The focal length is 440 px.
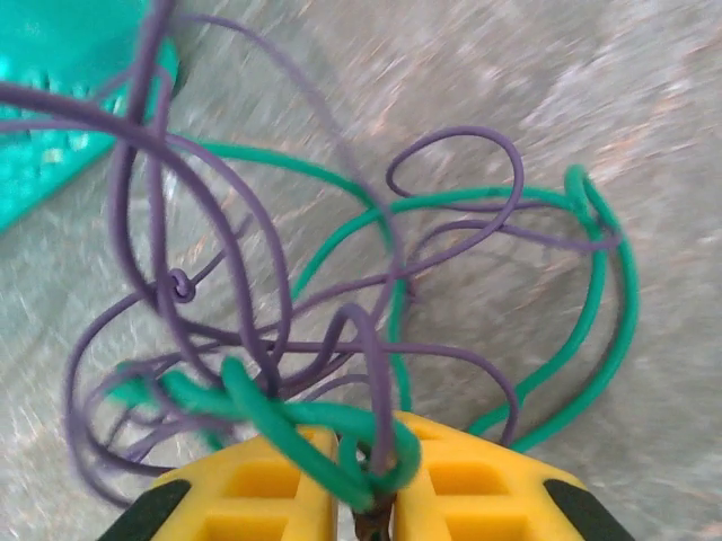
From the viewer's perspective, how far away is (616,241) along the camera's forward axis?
0.357 ft

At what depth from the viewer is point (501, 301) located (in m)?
0.117

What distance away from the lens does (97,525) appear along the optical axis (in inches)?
6.12

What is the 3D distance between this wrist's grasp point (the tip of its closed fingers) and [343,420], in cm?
2.8

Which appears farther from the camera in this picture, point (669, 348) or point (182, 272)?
point (182, 272)

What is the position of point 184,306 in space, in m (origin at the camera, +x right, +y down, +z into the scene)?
(-0.062, 0.013, 0.151)

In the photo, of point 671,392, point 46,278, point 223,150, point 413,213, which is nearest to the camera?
point 671,392

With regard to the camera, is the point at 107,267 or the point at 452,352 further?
the point at 107,267

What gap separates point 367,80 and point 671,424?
12.3 centimetres

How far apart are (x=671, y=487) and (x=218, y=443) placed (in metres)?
0.119

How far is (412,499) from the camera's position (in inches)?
2.39

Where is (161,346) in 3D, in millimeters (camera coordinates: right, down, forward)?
(-71, 28, 153)

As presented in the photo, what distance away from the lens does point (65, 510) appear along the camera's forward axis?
16.1 centimetres

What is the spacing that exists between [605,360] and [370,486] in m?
0.073

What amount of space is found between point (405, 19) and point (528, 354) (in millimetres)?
104

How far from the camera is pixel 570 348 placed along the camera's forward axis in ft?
0.359

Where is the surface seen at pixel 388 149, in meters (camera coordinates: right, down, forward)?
(0.007, -0.035, 0.131)

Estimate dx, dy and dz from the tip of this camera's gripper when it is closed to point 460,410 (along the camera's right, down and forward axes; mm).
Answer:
(25, 3, 24)

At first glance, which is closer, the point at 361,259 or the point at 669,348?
the point at 669,348

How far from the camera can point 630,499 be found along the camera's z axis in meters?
0.103

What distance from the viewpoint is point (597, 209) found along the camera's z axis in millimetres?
111

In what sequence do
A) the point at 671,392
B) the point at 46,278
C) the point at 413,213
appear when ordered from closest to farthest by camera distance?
the point at 671,392 < the point at 413,213 < the point at 46,278

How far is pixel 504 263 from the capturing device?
11.8 centimetres

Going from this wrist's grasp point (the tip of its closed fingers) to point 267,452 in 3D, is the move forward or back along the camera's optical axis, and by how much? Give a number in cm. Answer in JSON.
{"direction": "back", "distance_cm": 2.0}

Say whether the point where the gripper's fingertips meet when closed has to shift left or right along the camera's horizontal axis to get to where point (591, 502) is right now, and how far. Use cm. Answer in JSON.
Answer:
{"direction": "right", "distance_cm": 3.0}

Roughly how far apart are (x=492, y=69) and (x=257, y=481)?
117 mm
